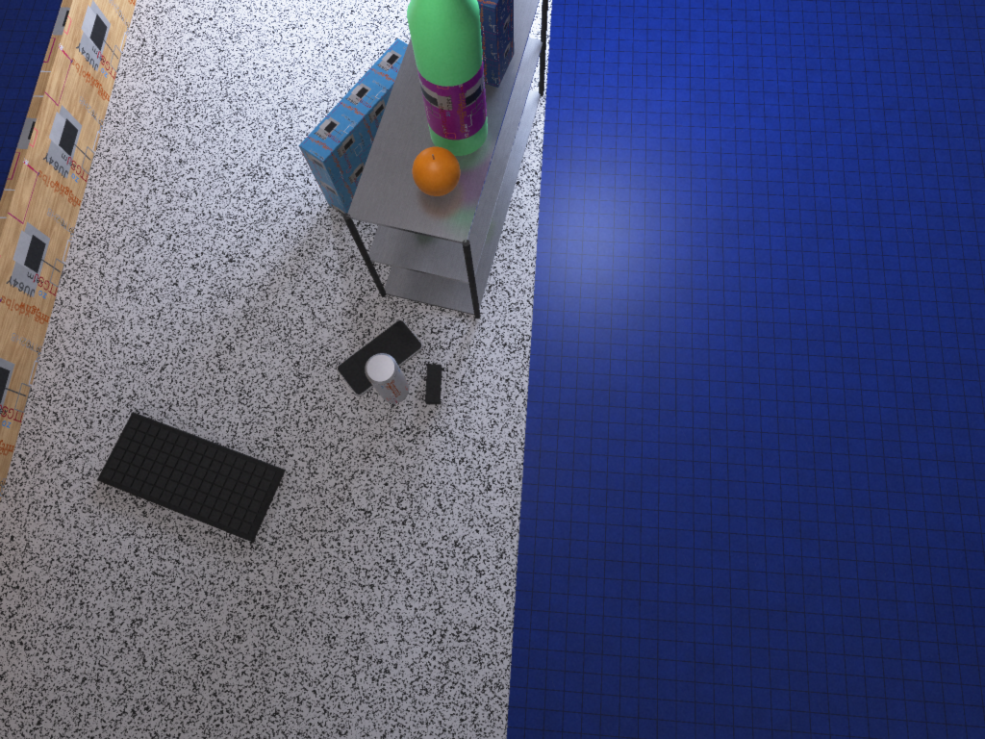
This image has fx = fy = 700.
(1) Could you estimate how far the block at pixel (x=433, y=384) is from the camera?
Solution: 1.24 m
(2) Give me the depth of the phone at pixel (x=385, y=342).
Solution: 1.27 m
(3) Let me know the depth of the keyboard at pixel (x=192, y=476).
Solution: 1.21 m
(4) Estimate the camera's range to the spot at (x=107, y=397).
Solution: 1.27 m
(5) Report the depth value at the can at pixel (x=387, y=377).
Solution: 1.12 m
(6) Please tell me the depth of the spot at (x=637, y=175) as seen from the camera.
Solution: 2.15 m
(7) What distance is the spot at (x=550, y=131) from the camera at?
Solution: 2.20 m
